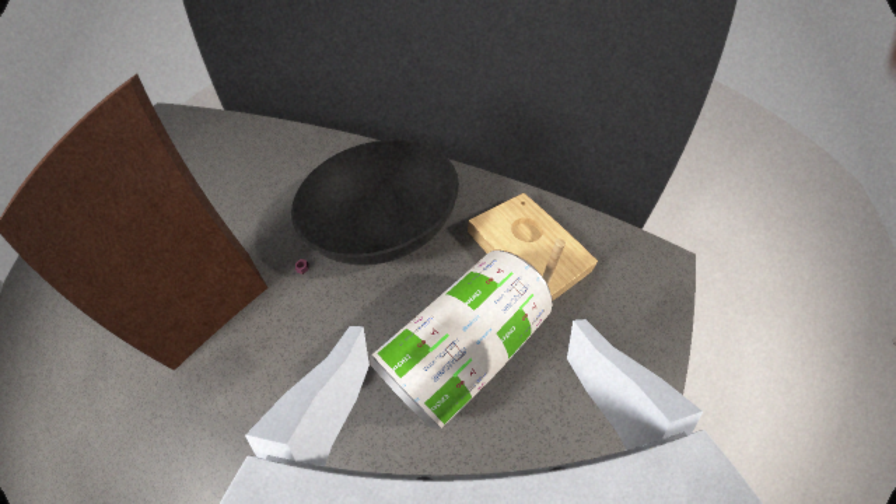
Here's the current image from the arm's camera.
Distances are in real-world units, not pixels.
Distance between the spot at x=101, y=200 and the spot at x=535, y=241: 35.1 cm
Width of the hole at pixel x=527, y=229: 3.0 cm
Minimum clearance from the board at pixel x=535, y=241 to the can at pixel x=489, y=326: 0.7 cm
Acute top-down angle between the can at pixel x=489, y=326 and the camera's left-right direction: 45°
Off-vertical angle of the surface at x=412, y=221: 86°
